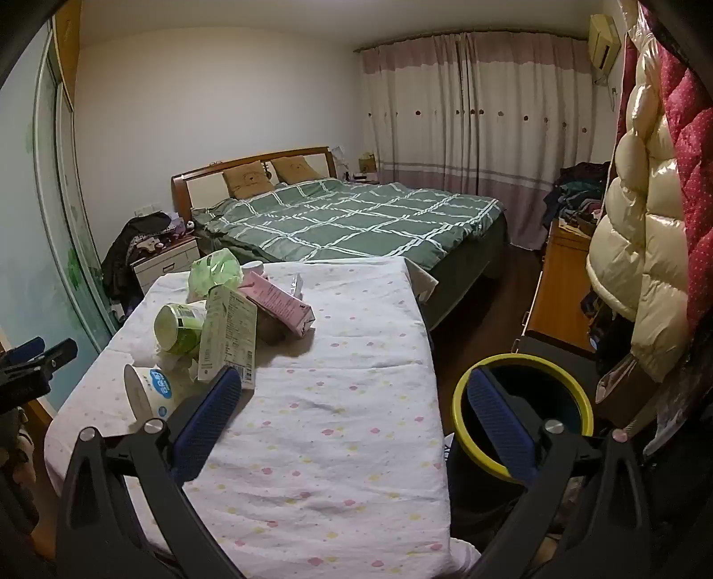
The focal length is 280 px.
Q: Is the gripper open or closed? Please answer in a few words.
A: The gripper is open.
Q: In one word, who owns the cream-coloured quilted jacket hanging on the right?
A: Unknown
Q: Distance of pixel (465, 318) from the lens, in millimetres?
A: 1670 mm
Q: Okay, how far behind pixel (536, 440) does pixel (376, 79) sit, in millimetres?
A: 2776 mm
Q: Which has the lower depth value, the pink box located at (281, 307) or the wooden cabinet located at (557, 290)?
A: the pink box
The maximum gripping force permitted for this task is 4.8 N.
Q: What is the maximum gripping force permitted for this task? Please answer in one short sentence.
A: The maximum permitted gripping force is 4.8 N.
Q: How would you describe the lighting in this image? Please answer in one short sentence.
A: The room is indoors and somewhat dimly lit, with darker areas towards the lower corners.
